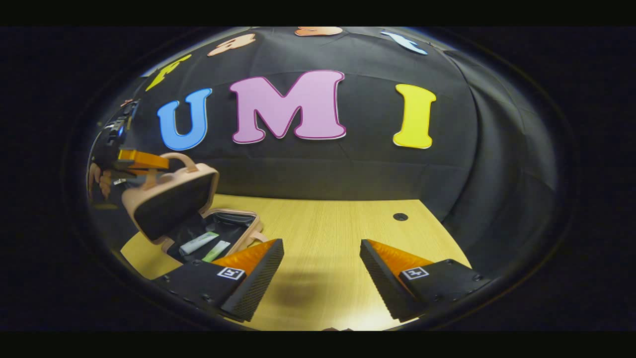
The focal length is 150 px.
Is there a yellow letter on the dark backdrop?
Yes, there is.
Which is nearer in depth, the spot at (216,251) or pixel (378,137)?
the spot at (216,251)
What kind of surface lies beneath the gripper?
It is a light-coloured tabletop with a wood-grain appearance.
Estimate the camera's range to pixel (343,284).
approximately 10.1 inches
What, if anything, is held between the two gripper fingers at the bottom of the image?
The gripper fingers are open and hold nothing.
